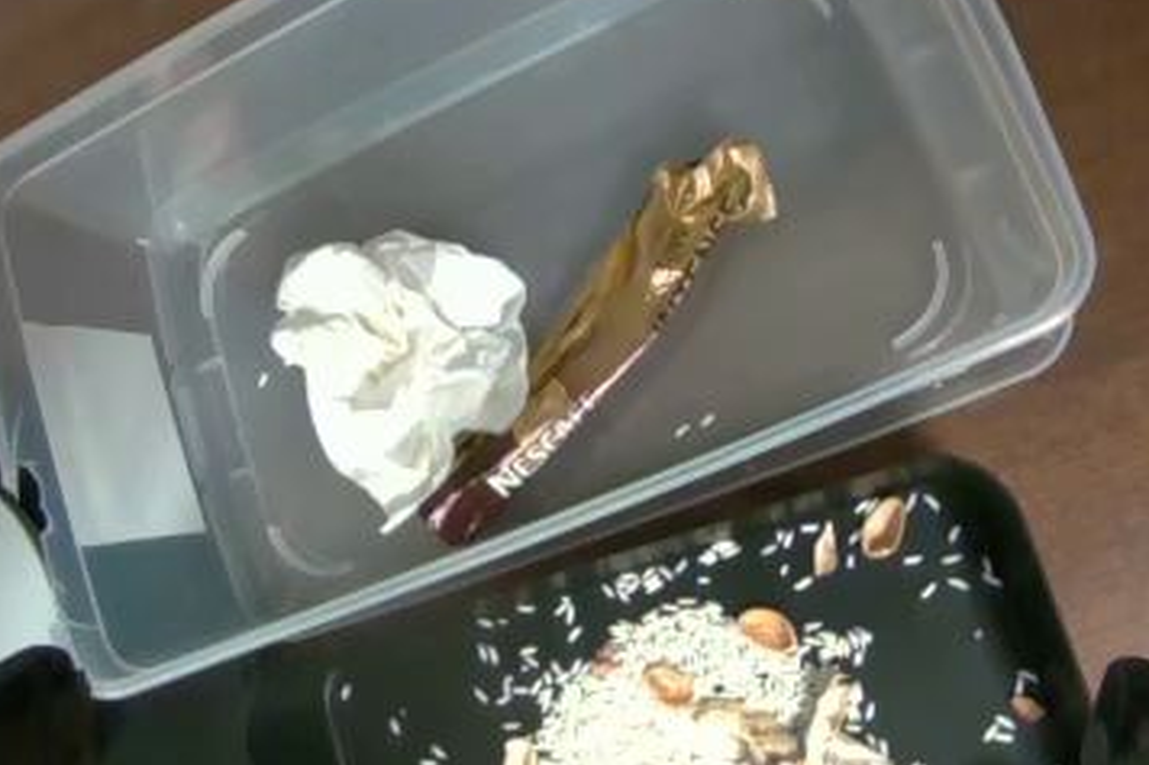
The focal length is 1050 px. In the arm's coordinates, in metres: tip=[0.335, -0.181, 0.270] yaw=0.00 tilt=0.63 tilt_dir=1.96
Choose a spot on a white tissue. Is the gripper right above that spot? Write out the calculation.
White tissue: pixel (401, 337)
Spot straight below the gripper: (798, 541)
Offset right in the image ≈ -0.126 m
Offset up in the image ≈ 0.068 m
Image right, in the arm's axes = (cos(yaw), sin(yaw)) = (cos(0.00), sin(0.00)) = (1.000, 0.000)
Image up, in the arm's axes = (-sin(yaw), cos(yaw)) = (0.000, 1.000)
Move = offset right * image right + offset up * image up = -0.126 * (1.000, 0.000) + 0.068 * (0.000, 1.000) = (-0.126, 0.068) m
New position = tip + move = (0.335, -0.181) + (-0.126, 0.068) = (0.209, -0.113) m
Distance to move = sqrt((-0.126)^2 + 0.068^2) = 0.143 m
Lined up (within 0.02 m)? 0.143 >= 0.02, so no
